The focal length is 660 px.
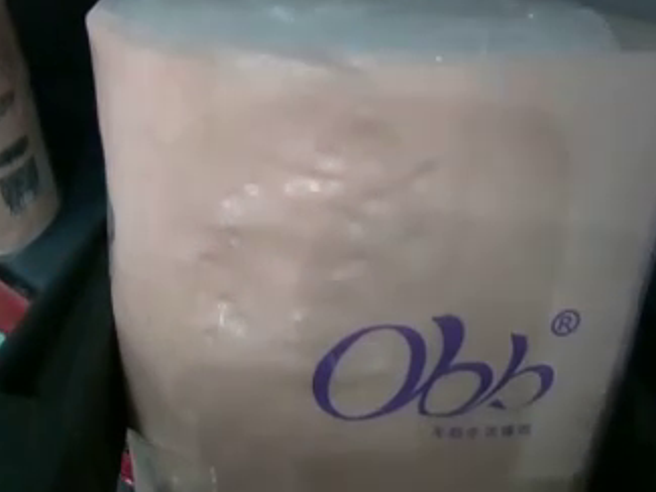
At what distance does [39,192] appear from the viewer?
0.374 meters

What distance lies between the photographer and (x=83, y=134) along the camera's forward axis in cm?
43.5

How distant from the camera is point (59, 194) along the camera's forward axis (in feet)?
1.345

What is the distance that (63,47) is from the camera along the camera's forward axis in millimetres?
424

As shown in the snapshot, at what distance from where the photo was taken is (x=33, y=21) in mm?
418

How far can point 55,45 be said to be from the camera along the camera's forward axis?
0.423 metres
